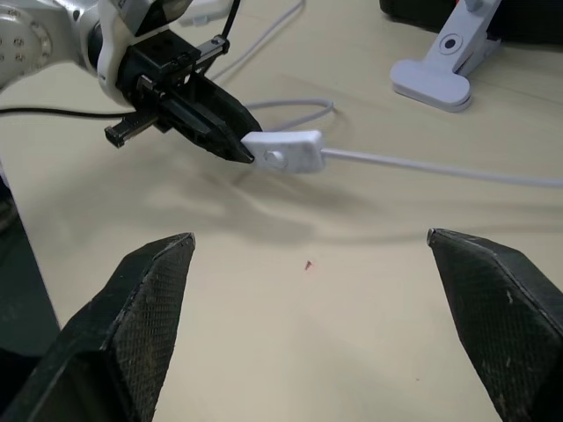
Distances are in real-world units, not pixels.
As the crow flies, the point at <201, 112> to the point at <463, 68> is 23.9 cm.
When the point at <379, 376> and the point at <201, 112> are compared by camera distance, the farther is the point at <201, 112>.
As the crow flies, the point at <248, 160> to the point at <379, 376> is 14.6 cm.
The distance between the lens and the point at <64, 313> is 25.7 cm.
